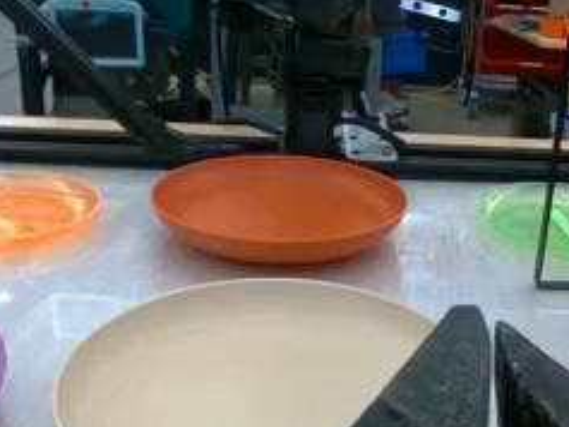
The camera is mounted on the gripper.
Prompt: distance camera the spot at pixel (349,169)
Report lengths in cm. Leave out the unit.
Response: 65.5

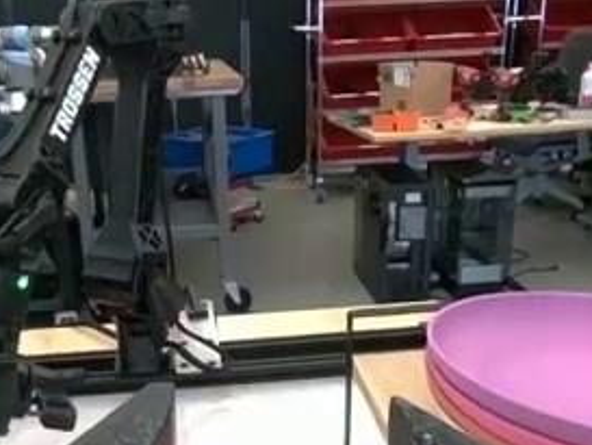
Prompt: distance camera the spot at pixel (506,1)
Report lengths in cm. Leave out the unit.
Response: 412.1

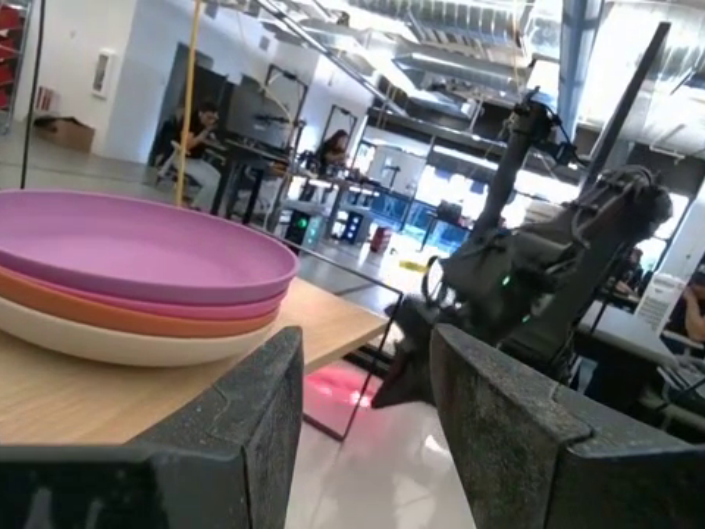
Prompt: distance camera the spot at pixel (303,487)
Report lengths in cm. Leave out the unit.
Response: 45.1

